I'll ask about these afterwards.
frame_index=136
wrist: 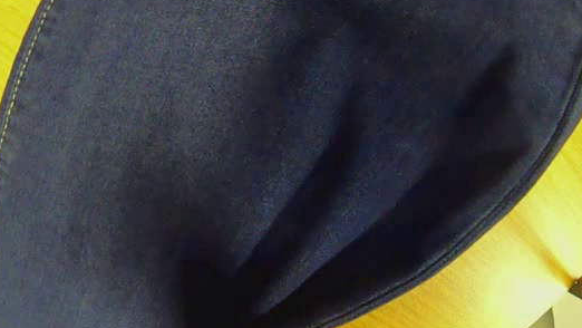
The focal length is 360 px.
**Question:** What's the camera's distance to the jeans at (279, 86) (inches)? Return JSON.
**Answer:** {"value_in": 3.8}

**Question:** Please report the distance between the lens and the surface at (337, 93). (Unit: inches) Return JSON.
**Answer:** {"value_in": 3.8}

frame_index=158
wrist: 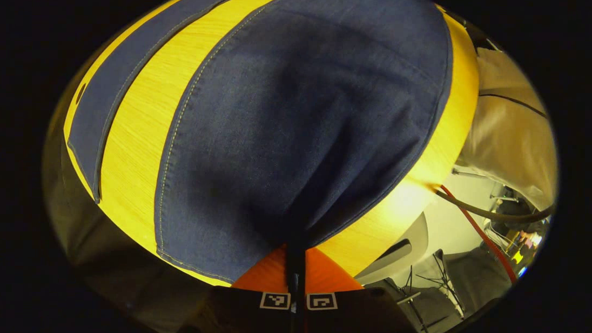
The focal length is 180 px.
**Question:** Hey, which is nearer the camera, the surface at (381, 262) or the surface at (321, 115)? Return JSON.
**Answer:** {"value": "surface at (321, 115)"}

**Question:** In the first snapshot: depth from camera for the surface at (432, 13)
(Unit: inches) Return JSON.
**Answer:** {"value_in": 3.4}

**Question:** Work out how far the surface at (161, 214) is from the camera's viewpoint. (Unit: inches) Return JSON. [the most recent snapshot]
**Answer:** {"value_in": 4.7}

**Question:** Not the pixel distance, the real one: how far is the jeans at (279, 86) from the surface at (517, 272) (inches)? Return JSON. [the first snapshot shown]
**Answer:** {"value_in": 4.0}

